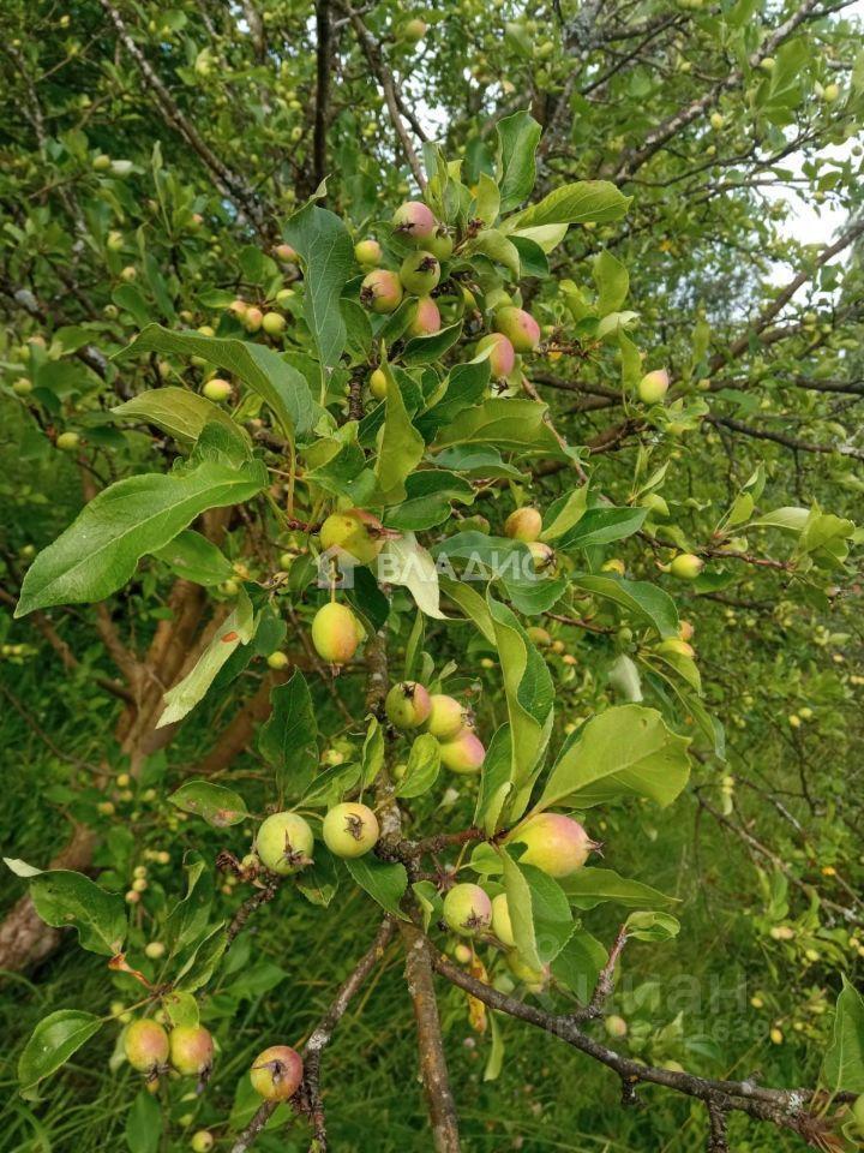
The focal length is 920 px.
Input: From the image, estimate how long the green leaf near [136, 525] really is. (Unit: m) Roughly is fine. Return JSON.
Output: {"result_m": 0.07}
Input: Give your best guess for how wide the cluster of apples near [426, 282] is. (Unit: m) Roughly is fine. Return JSON.
Output: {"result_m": 0.07}
Input: Does the unripe fruit near [553, 843] measure wider than 0.04m across? Return JSON.
Output: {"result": false}
Input: Between the cluster of apples near [426, 282] and the unripe fruit near [553, 843], which is at greater depth? Return JSON.
Output: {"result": "cluster of apples"}
